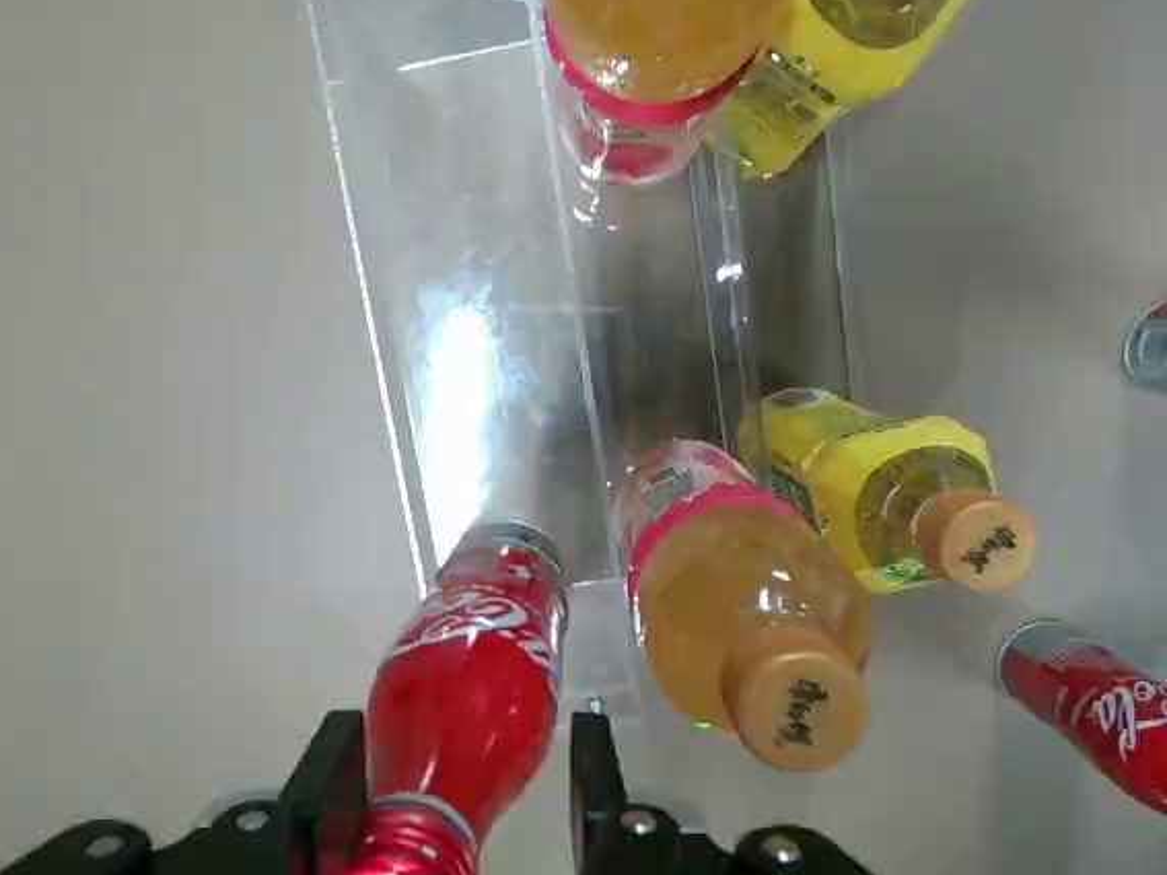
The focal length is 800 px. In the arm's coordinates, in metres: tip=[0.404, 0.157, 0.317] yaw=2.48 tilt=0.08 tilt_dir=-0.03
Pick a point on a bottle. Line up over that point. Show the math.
Bottle: pixel (752, 624)
Where the gripper would land: (484, 697)
Offset right in the picture ≈ 0.065 m
Offset up in the picture ≈ 0.010 m
Picture right, in the arm's axes = (cos(yaw), sin(yaw)) = (cos(2.48), sin(2.48)) = (-0.789, 0.614)
Picture up, in the arm's axes = (-sin(yaw), cos(yaw)) = (-0.614, -0.789)
Move = offset right · picture right + offset up · picture up = 0.065 · (-0.789, 0.614) + 0.010 · (-0.614, -0.789) = (-0.057, 0.032) m
Goal = tip + move = (0.404, 0.157) + (-0.057, 0.032) = (0.347, 0.189) m
Distance to move = √((-0.057)² + 0.032²) = 0.065 m
Lined up to begin with (within 0.02 m)? 0.065 ≥ 0.02, so no
